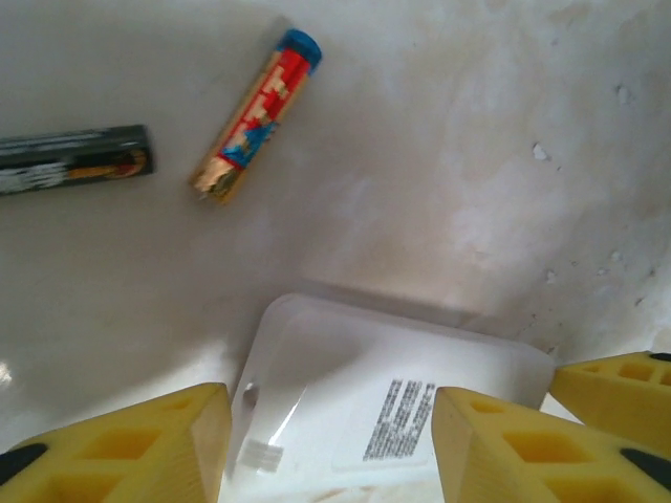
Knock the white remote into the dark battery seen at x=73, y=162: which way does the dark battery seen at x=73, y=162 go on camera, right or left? left
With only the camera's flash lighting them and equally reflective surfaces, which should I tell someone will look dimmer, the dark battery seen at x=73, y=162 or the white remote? the white remote
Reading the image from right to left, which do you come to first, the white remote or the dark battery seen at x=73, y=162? the white remote
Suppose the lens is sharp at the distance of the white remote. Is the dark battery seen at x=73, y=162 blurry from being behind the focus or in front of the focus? in front of the focus
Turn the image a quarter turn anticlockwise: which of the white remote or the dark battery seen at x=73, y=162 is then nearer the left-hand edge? the dark battery
